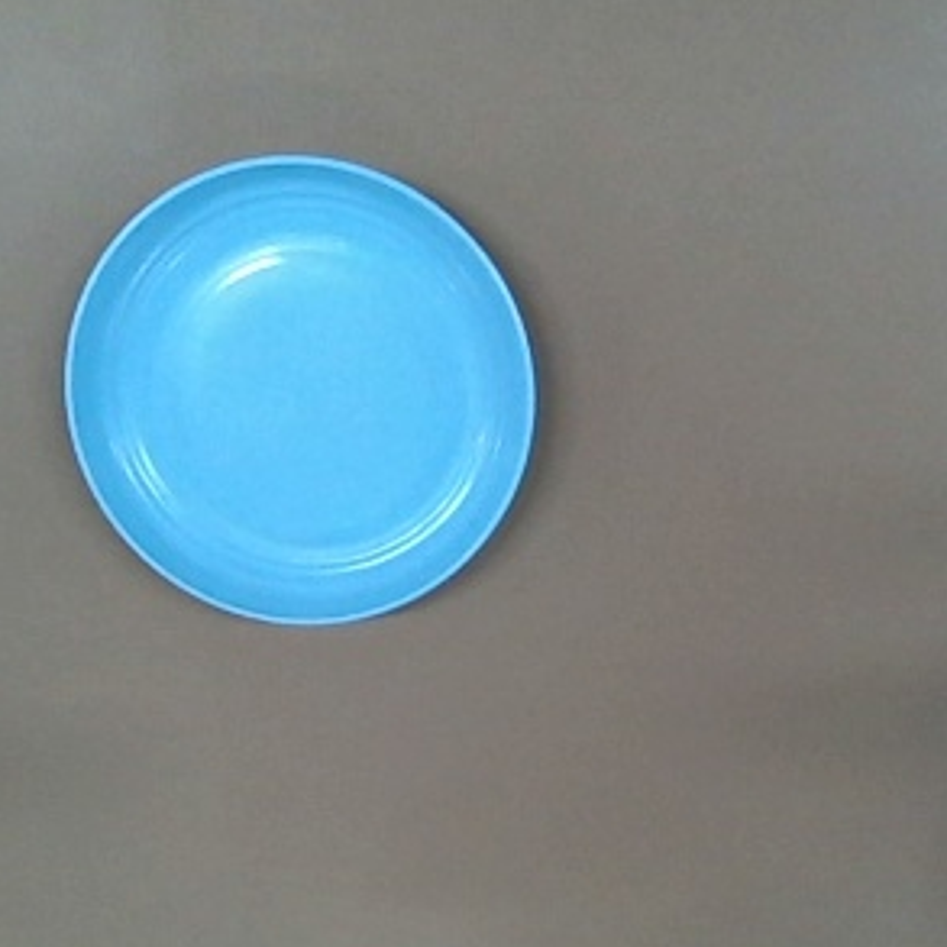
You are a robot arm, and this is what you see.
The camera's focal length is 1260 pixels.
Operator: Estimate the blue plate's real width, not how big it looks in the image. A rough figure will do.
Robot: 20 cm
